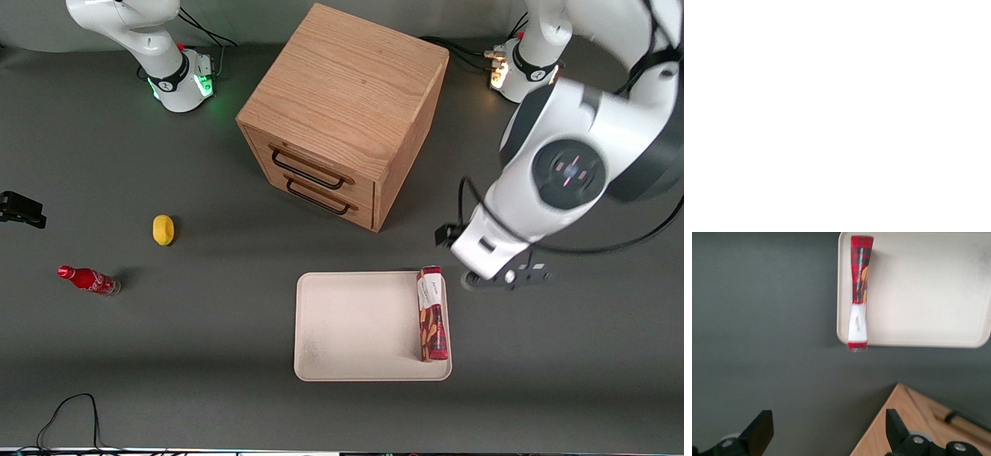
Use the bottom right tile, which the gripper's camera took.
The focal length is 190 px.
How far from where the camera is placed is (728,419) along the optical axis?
1.847ft

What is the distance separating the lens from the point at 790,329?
491 millimetres

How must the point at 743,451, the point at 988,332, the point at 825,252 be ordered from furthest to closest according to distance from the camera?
the point at 988,332 → the point at 825,252 → the point at 743,451

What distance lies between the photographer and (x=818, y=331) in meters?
0.491

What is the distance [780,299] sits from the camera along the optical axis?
47.4cm

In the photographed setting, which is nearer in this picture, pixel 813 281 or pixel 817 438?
pixel 813 281

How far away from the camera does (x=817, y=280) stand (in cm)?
46.1

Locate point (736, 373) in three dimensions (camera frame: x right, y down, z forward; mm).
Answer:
(-288, 82, 525)

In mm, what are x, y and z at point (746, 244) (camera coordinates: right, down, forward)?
(-216, -227, 445)

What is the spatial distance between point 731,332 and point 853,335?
326 mm

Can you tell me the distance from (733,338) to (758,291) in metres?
0.141

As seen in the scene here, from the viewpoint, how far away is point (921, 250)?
44.0 cm

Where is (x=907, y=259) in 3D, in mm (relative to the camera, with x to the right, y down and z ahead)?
(150, -193, 444)

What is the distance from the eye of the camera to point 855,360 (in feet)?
1.667

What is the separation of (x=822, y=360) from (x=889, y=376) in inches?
7.23

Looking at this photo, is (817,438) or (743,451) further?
(817,438)

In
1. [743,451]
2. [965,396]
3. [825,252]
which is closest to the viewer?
[743,451]

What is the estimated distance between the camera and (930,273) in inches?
17.76

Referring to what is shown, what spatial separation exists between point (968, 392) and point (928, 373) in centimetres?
12.9

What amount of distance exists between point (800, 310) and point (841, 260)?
0.151 meters

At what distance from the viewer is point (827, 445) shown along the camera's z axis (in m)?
0.576

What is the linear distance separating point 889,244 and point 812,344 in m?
0.297
